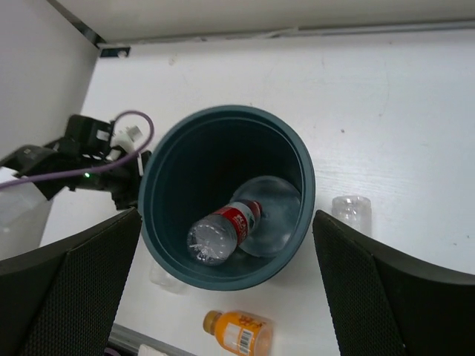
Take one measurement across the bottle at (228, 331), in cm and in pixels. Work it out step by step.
True size: about 12.4 cm
Endpoints: (204, 330), (271, 335)
Size in pixels = sqrt((271 - 204)^2 + (335 - 330)^2) = 67 px
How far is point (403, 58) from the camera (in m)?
0.56
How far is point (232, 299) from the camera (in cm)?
56.4
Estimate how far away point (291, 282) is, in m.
0.54
